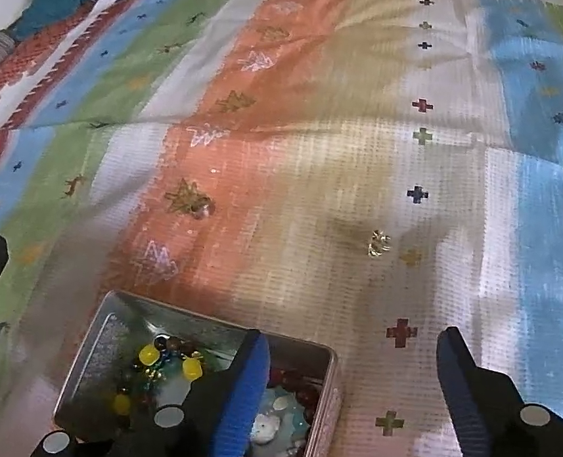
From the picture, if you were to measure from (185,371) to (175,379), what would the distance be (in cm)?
2.1

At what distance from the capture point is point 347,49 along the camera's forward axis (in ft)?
1.41

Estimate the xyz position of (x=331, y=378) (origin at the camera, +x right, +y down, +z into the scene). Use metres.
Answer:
(0.021, 0.069, 0.176)

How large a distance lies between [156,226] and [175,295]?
6.6 cm

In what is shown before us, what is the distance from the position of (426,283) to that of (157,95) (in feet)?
1.17

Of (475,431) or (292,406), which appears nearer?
(475,431)

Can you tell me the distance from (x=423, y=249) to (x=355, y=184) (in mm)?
80

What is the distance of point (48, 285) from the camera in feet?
1.00

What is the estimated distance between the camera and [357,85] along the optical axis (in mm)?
388

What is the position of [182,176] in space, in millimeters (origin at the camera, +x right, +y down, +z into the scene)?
(-90, -47, 357)

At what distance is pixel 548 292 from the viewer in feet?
0.78

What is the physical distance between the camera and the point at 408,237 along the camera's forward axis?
0.28 meters

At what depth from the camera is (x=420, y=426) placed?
199 millimetres

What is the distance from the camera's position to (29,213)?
37.0cm

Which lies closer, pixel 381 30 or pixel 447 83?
pixel 447 83

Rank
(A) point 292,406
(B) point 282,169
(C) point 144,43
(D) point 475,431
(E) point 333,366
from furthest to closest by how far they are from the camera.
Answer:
(C) point 144,43 > (B) point 282,169 > (A) point 292,406 > (E) point 333,366 > (D) point 475,431

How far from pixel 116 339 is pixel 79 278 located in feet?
0.33

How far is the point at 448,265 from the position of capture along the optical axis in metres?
0.26

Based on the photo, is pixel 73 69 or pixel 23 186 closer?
pixel 23 186

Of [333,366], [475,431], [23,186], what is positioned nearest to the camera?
[475,431]

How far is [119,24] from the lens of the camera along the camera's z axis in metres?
0.60

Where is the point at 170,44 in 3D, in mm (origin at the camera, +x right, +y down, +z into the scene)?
(-163, -250, 505)

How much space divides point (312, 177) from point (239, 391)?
256 mm
